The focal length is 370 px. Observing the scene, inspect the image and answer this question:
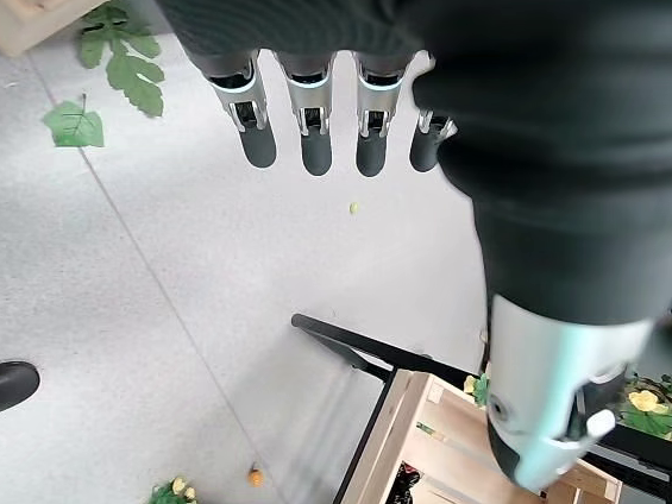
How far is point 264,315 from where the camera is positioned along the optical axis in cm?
90.1

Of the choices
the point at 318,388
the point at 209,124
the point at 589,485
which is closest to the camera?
the point at 589,485

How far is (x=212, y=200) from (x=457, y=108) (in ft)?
2.724

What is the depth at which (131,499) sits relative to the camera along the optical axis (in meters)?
0.684

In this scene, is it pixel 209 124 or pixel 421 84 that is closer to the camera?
pixel 421 84

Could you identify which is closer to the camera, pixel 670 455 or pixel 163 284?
pixel 670 455

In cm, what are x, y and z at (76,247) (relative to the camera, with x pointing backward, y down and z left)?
(-67.8, -0.5, 44.8)

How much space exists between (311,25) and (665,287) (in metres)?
0.080

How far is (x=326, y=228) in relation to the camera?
41.13 inches

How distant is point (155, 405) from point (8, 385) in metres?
0.232

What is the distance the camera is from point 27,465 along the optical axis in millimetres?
604

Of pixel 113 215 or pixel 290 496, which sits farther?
pixel 290 496

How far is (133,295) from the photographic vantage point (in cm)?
72.8

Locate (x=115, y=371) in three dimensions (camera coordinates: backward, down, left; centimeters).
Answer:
(-69.9, 22.2, 40.5)

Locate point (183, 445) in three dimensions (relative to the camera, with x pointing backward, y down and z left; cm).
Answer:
(-75.4, 39.6, 31.0)

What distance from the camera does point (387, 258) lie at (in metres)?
1.214

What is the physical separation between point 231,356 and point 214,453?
207 millimetres

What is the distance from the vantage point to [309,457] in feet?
3.123

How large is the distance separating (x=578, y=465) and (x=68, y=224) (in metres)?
0.922

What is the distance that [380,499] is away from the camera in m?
0.456

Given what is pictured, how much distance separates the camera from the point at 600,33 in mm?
44

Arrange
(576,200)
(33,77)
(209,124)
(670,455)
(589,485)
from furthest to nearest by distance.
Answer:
(209,124), (33,77), (589,485), (670,455), (576,200)

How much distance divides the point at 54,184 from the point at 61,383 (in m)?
0.336
